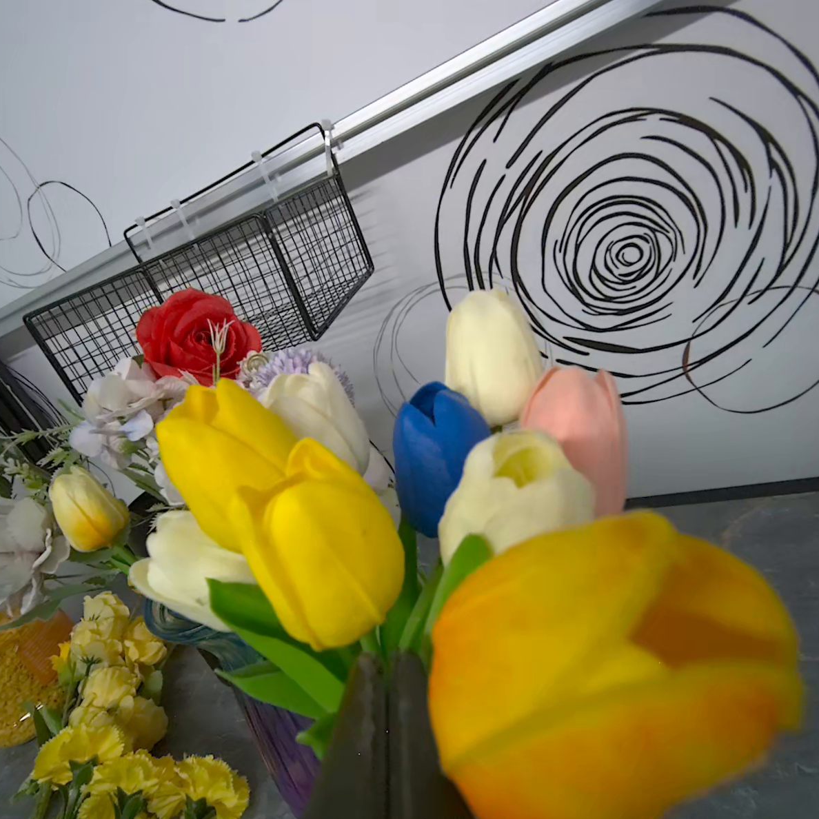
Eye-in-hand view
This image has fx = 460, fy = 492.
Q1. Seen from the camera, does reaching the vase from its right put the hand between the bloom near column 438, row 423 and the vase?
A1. Yes.

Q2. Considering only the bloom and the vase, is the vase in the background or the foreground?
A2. The background.

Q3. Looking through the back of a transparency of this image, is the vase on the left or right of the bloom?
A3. Right.

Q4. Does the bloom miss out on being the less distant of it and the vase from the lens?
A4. No.

